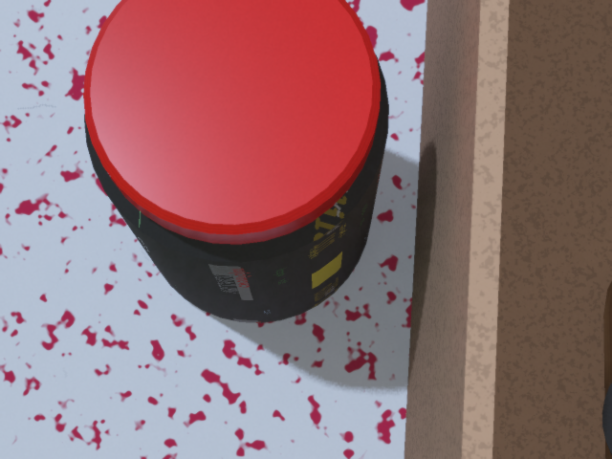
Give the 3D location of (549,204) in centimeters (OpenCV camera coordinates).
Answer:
(8.1, -0.8, 42.2)

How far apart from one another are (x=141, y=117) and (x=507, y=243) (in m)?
0.166

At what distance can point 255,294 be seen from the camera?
35.5 centimetres

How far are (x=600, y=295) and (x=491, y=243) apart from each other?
17.8 cm

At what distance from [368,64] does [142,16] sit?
5.5 centimetres

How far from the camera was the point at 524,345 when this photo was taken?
0.412 metres

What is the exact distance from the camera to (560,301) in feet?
1.363

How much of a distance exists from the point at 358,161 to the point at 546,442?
0.508ft

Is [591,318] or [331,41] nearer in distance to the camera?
[331,41]

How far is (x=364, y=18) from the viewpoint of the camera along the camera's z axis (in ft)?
1.444

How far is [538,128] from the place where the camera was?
0.428m

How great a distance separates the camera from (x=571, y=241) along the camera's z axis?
0.420 m

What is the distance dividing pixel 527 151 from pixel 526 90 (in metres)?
0.022

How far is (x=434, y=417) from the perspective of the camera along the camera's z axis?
1.001 ft

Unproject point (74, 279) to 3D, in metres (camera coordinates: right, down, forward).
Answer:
(-0.077, 0.017, 0.422)

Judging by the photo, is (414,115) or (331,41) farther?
(414,115)

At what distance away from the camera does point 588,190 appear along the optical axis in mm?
423

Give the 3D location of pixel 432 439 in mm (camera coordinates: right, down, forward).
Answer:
(31, 51, 306)

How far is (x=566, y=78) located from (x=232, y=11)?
0.555ft

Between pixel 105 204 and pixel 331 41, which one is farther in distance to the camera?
pixel 105 204

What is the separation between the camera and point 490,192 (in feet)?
0.826
